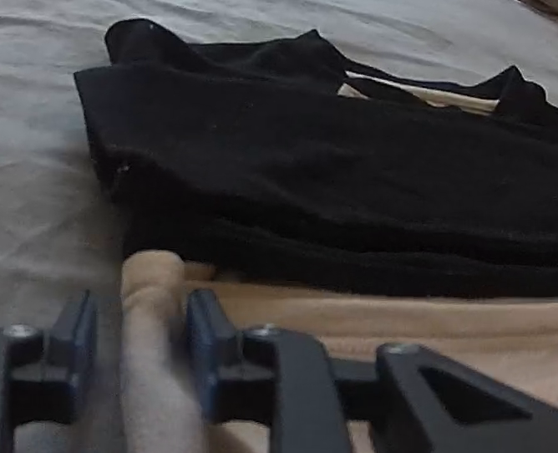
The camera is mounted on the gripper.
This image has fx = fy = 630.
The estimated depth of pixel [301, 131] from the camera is 25.7 centimeters.
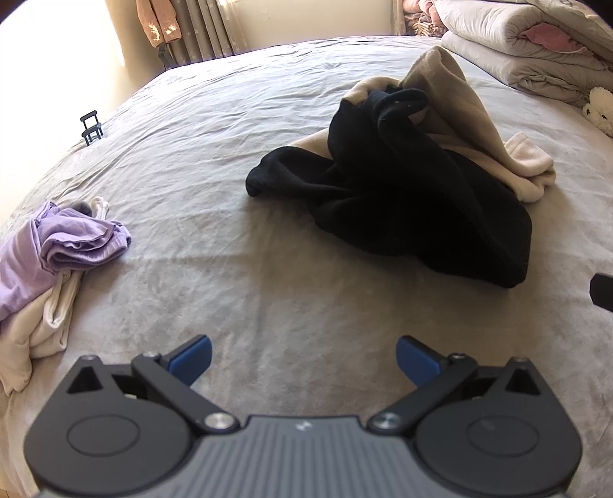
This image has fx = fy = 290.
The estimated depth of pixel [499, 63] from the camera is 44.0 centimeters.
